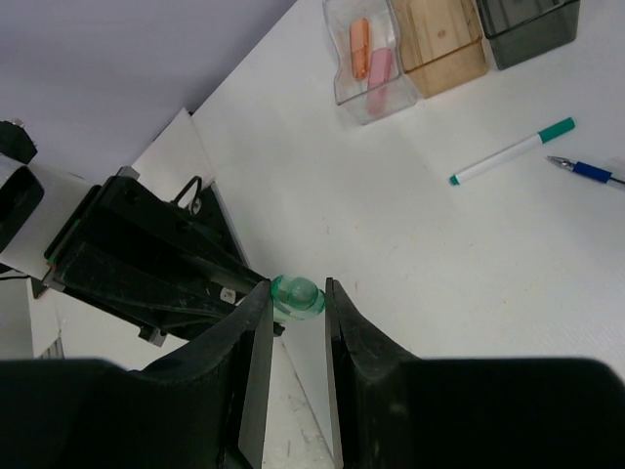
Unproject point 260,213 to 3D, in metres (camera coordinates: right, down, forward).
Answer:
(-0.078, -0.034, 0.555)

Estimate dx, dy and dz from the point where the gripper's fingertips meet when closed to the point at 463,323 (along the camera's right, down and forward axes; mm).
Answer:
(155, 68, 237)

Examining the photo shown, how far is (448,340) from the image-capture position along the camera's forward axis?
39.1cm

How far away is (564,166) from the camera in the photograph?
360mm

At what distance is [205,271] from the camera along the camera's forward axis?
9.17 inches

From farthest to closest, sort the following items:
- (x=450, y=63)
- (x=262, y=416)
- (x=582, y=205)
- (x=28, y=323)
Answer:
1. (x=28, y=323)
2. (x=450, y=63)
3. (x=582, y=205)
4. (x=262, y=416)

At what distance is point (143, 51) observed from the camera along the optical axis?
59.1 cm

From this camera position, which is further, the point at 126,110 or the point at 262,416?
the point at 126,110

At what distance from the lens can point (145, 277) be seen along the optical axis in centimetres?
21.1

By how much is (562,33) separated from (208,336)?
0.44m

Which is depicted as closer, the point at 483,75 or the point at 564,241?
the point at 564,241

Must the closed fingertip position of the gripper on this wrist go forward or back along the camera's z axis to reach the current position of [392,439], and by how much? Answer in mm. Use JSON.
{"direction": "back", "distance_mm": 104}

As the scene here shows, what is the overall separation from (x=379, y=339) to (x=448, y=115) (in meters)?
0.40

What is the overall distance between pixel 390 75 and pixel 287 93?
6.39 inches

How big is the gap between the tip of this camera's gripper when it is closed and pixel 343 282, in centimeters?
32.1

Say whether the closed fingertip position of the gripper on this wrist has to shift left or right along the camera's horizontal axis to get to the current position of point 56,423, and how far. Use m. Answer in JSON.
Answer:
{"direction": "left", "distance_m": 0.016}

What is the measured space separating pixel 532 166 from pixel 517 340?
169 mm

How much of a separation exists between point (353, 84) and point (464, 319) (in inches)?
12.32

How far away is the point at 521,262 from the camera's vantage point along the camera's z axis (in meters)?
0.37

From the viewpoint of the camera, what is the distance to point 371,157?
47.5 cm

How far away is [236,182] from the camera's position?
0.59 metres

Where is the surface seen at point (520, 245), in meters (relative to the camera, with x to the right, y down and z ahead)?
(0.200, 0.008, 0.371)

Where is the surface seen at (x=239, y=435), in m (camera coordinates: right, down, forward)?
(-0.015, 0.041, 0.079)

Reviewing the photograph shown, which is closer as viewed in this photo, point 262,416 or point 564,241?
point 262,416

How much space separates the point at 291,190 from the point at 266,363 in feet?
1.40

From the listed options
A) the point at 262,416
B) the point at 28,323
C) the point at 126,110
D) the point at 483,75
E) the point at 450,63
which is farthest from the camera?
the point at 28,323

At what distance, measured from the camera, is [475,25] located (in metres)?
0.43
